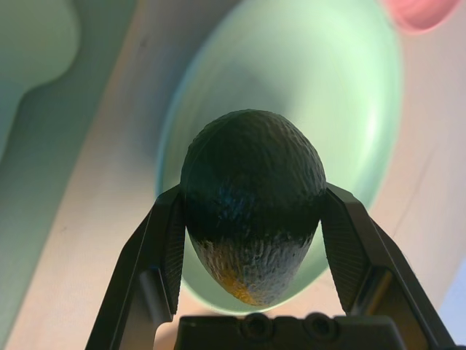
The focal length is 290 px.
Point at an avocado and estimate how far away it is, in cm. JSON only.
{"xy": [253, 186], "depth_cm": 9.3}
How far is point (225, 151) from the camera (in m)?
0.10
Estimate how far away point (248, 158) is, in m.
0.09
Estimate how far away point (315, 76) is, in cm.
16.9
